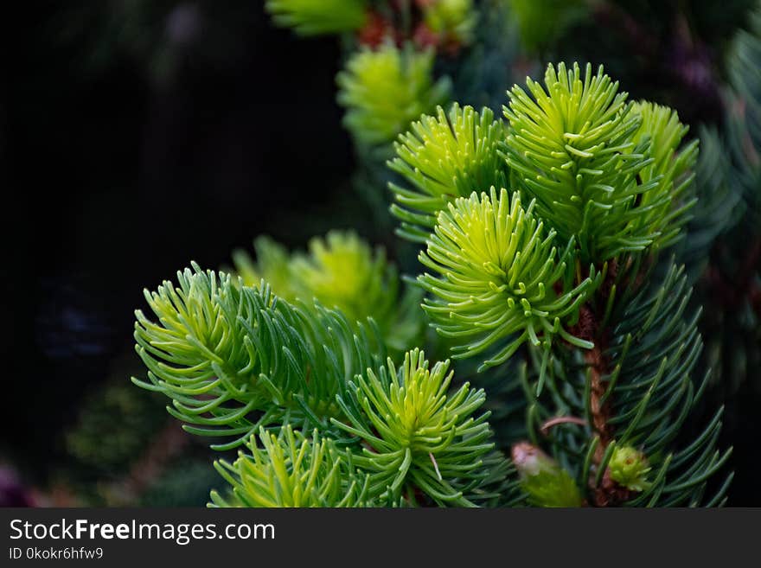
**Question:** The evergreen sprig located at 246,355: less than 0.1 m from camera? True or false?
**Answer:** False.

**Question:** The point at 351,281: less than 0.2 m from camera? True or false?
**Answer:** False.

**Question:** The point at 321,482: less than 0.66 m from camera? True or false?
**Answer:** True.

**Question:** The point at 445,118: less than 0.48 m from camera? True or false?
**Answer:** True.

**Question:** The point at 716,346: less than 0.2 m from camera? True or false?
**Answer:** False.

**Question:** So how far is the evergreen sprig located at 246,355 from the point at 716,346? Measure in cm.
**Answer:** A string stretched from the evergreen sprig located at 246,355 to the point at 716,346 would measure 14.7 cm.

